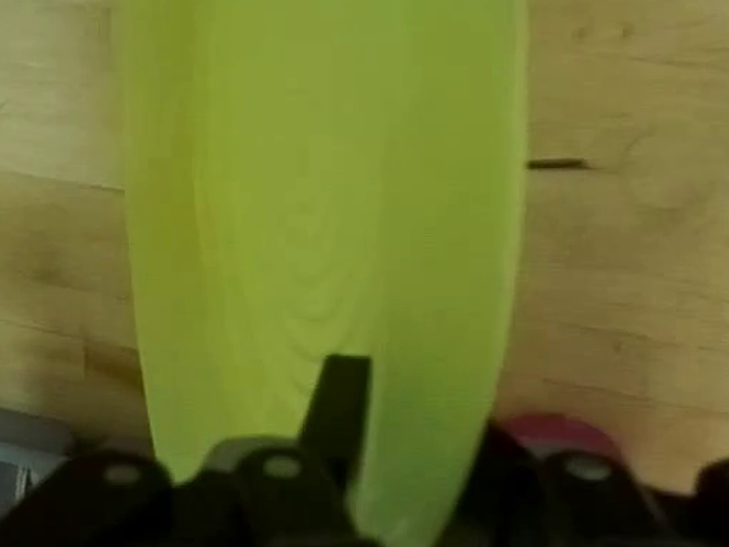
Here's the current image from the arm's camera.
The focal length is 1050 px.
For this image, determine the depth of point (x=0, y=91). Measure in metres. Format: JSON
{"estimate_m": 0.39}
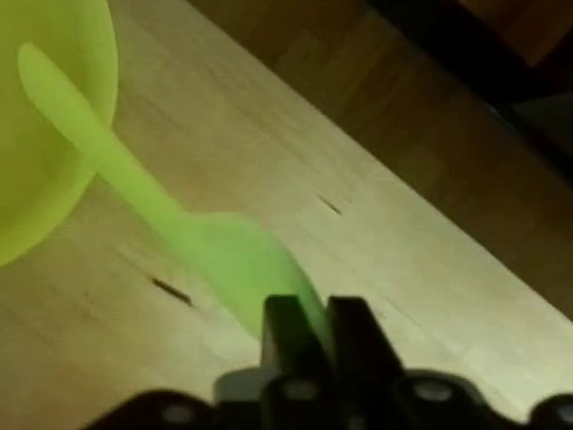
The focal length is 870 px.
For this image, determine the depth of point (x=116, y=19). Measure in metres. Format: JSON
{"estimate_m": 0.39}
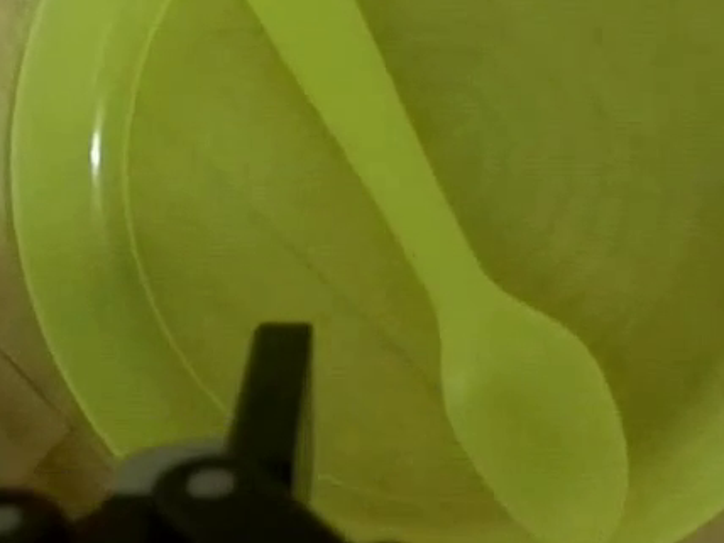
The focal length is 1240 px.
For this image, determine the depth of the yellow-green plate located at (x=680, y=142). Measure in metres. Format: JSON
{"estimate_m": 0.25}
